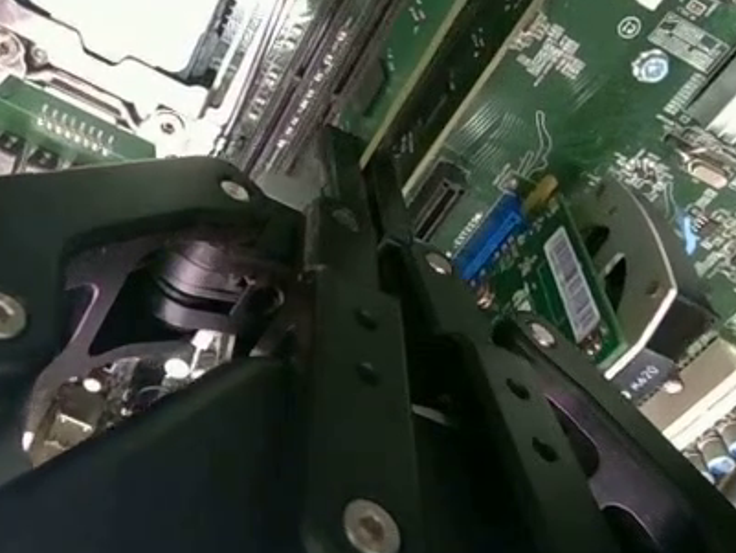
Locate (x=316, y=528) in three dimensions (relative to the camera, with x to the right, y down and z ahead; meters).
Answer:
(-0.004, 0.021, 0.063)

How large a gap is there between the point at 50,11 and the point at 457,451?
0.465 feet

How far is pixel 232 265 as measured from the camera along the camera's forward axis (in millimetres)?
113

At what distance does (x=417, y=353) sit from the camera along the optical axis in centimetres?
11.2

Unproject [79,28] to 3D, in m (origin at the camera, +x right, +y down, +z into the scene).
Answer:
(-0.070, -0.060, 0.167)

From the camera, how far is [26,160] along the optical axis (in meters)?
0.193

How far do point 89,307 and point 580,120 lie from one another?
0.450ft

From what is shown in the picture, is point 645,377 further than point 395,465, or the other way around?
point 645,377

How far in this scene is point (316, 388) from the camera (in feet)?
0.256

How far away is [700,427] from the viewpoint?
0.227 meters

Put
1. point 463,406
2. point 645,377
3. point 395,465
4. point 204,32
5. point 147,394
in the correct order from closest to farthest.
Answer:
1. point 395,465
2. point 463,406
3. point 645,377
4. point 204,32
5. point 147,394

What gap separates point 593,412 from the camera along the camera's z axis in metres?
0.112

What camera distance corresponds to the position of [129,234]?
0.091m

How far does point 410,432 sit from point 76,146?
0.498 feet

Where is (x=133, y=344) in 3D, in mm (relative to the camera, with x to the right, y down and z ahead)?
(-33, 9, 100)

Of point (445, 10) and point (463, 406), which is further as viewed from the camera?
point (445, 10)

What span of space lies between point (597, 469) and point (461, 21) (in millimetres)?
101

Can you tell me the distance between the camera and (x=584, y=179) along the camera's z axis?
0.642 ft

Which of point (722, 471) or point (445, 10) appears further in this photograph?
point (722, 471)

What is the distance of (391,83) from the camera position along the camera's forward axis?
173 millimetres

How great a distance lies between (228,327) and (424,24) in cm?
9.6

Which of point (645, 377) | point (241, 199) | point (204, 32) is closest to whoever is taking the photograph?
point (241, 199)

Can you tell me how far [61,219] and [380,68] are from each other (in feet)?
0.356
